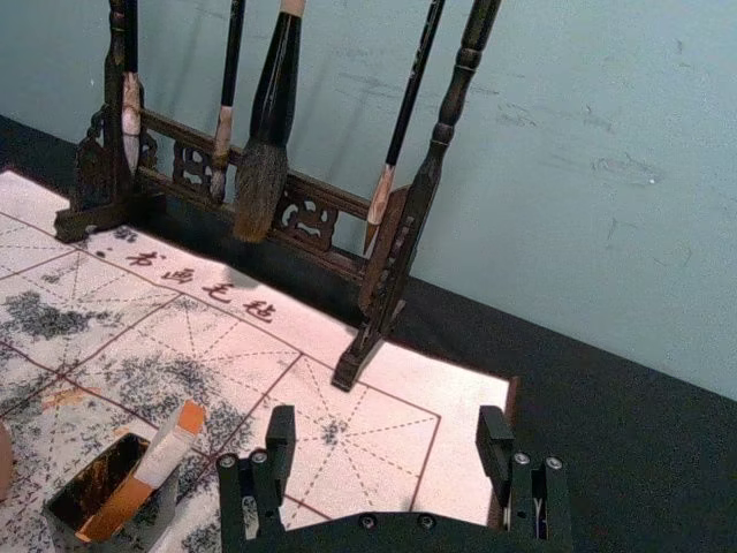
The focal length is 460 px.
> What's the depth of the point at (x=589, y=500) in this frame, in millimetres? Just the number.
262
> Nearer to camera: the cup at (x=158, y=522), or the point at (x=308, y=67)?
cup at (x=158, y=522)
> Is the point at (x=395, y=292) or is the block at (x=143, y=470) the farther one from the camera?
point at (x=395, y=292)
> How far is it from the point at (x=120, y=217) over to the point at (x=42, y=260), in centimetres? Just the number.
7.4
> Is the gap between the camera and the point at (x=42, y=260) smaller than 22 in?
yes
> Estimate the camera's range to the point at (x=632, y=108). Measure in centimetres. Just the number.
33.4
